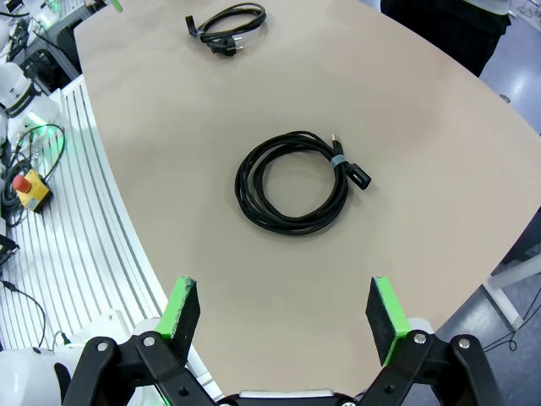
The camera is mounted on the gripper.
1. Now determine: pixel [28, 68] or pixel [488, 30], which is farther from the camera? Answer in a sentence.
Pixel [28, 68], it's more distant.
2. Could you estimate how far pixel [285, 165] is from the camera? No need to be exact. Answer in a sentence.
I'd estimate 39 centimetres.
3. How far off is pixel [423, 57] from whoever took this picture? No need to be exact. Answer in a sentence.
It's roughly 44 centimetres from the lens.
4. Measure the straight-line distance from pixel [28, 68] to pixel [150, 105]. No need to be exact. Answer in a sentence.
That's roughly 228 centimetres.
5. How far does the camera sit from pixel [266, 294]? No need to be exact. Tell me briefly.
Roughly 33 centimetres.
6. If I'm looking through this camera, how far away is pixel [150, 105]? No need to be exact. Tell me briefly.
48 centimetres, roughly.
